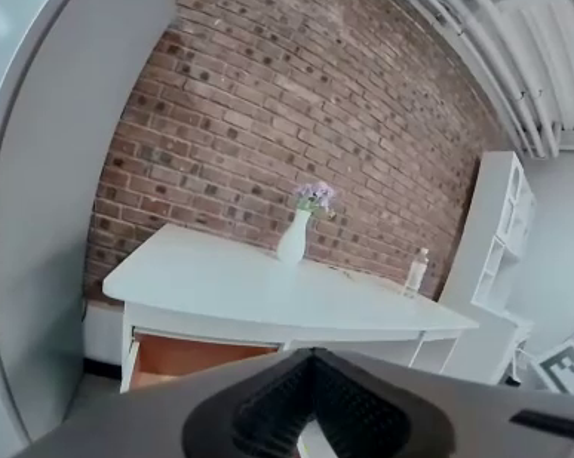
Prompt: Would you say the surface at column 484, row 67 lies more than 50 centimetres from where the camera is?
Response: yes

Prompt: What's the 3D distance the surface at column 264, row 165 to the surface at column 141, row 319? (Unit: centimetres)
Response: It comes to 72.7 centimetres.

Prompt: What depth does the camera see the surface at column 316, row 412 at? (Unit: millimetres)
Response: Estimated at 89 millimetres.

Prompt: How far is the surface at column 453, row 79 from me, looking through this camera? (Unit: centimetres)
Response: The camera is 121.2 centimetres from the surface at column 453, row 79.

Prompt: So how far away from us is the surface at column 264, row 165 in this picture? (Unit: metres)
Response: Maybe 0.914 metres.

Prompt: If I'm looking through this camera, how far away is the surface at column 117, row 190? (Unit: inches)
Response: Maybe 29.2 inches.

